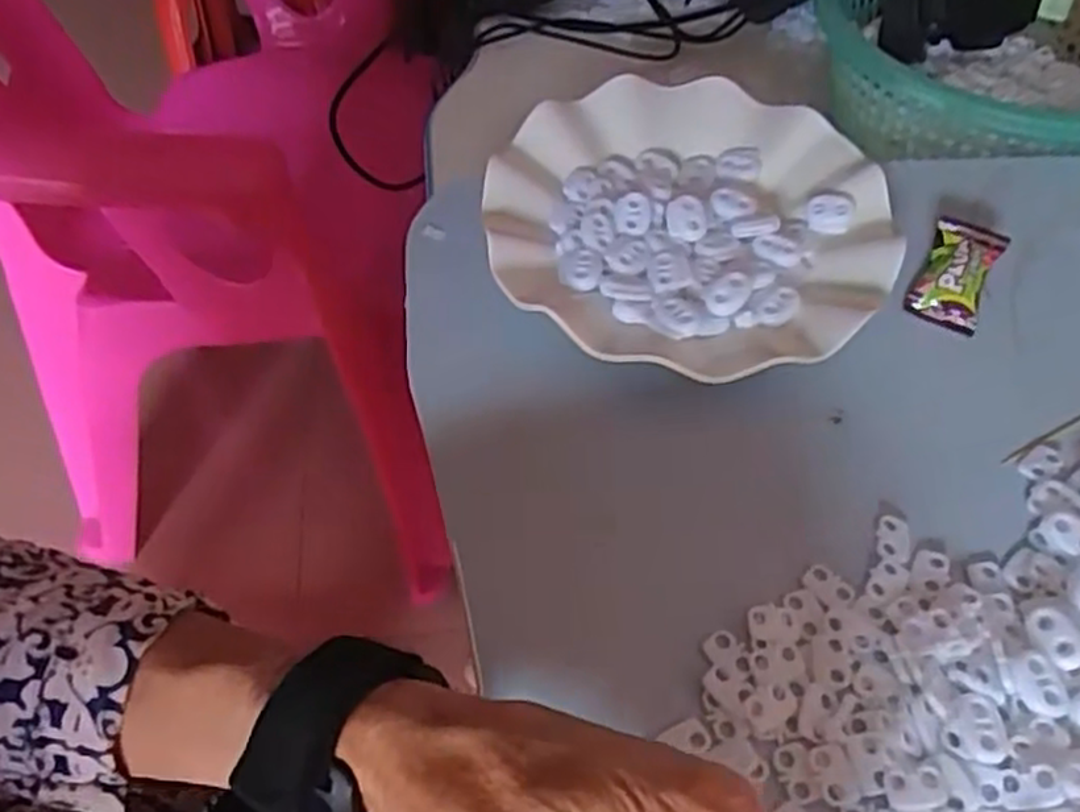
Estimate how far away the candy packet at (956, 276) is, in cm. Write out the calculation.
Opposite edges: (975, 224), (935, 324)
True size ≈ 4.8 cm
Size in pixels = √((975 − 935)² + (324 − 224)²) = 108 px
Focal length ≈ 900 px
Distance = focal length × true size ÷ size in pixels = 900 × 4.8 ÷ 108 = 40.0 cm
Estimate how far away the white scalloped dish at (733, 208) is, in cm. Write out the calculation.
Opposite edges: (486, 243), (906, 243)
True size ≈ 19.1 cm
Size in pixels = 906 − 486 = 420 px
Distance = focal length × true size ÷ size in pixels = 900 × 19.1 ÷ 420 = 40.9 cm
